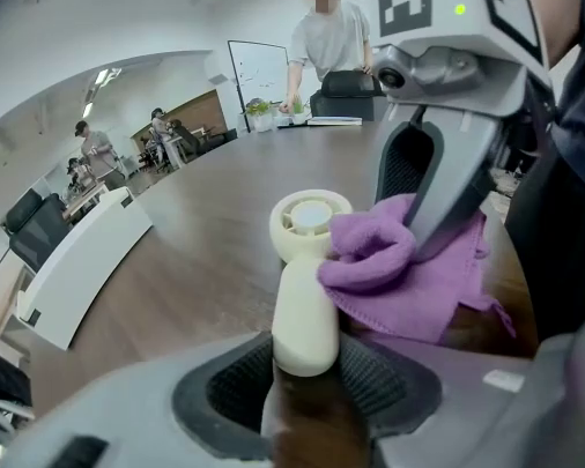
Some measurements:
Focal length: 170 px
Operator: Estimate the real-world distance between the point at (341, 387) and the point at (150, 165). Round it.
Robot: 6.47m.
Operator: Estimate how far from the lens the point at (146, 184) is. Round it.
Robot: 3.49m.
Operator: For the point at (234, 123) and the point at (332, 158), which is farther from the camera?
Robot: The point at (234, 123).
